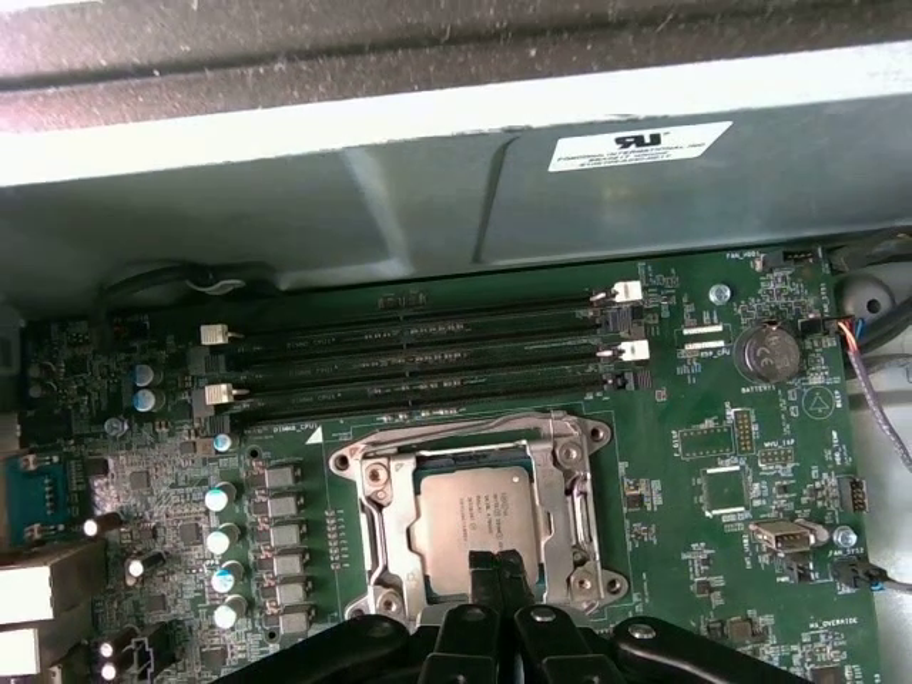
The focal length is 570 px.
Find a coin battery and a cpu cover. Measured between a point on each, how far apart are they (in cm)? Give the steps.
Coin battery: at (765, 351), depth ≈ 20.4 cm
Cpu cover: at (374, 493), depth ≈ 20.2 cm
Offset across the image ≈ 15.1 cm
Depth offset = 20.4 - 20.2 = 0.2 cm
Straight-line distance = sqrt(offset across the image^2 + depth offset^2) = sqrt(15.1^2 + 0.2^2) = 15.1 cm
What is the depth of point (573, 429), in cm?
20.4
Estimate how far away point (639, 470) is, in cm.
20.8
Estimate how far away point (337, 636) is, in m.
0.103
